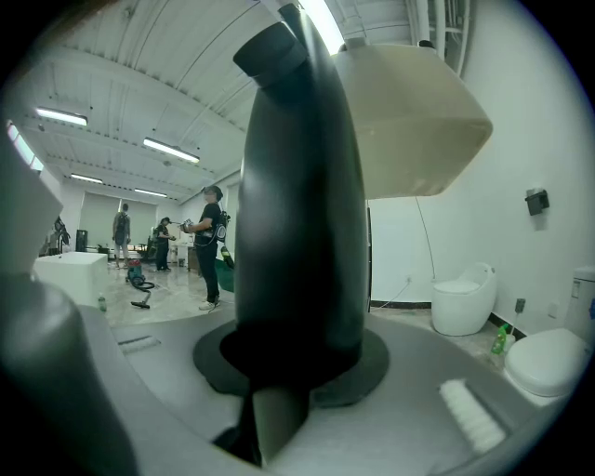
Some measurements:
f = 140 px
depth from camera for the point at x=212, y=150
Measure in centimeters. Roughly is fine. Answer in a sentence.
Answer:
In this image, the depth of the point at x=212, y=150 is roughly 246 centimeters.
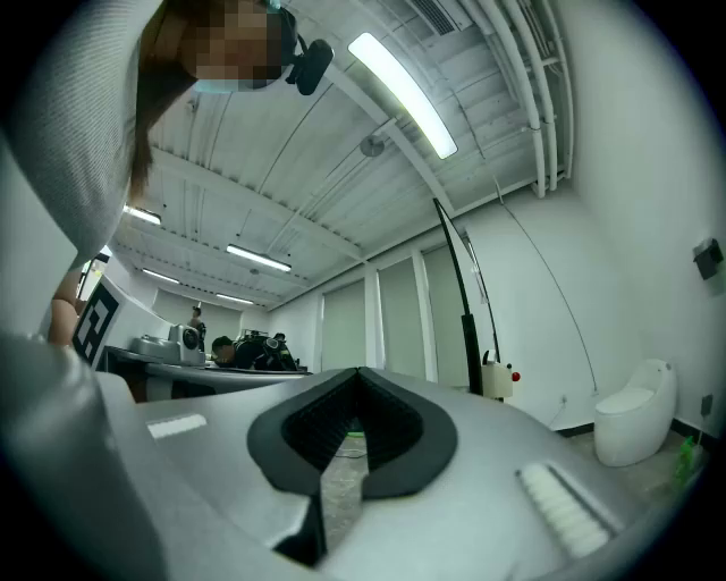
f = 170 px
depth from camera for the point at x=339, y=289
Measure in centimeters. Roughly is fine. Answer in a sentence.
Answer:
In this image, the depth of the point at x=339, y=289 is roughly 372 centimeters.
